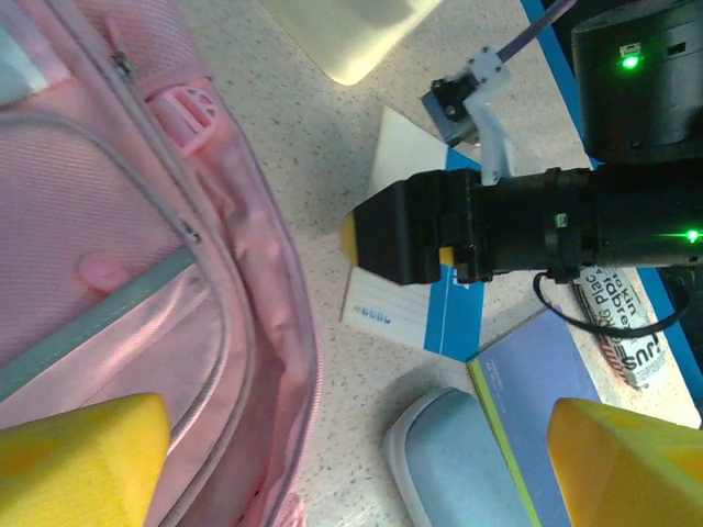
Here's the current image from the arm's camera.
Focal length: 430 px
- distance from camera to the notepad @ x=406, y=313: 34.0cm
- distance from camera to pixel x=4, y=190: 16.1cm
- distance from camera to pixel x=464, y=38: 47.5cm
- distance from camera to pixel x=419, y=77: 41.8cm
